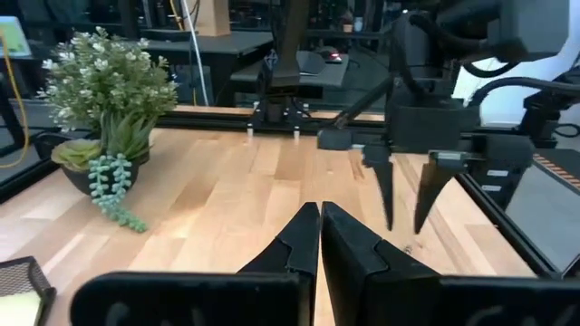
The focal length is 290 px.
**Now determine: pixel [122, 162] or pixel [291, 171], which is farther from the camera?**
pixel [291, 171]

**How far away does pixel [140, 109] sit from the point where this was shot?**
17.5 in

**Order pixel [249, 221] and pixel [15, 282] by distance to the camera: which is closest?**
pixel [15, 282]

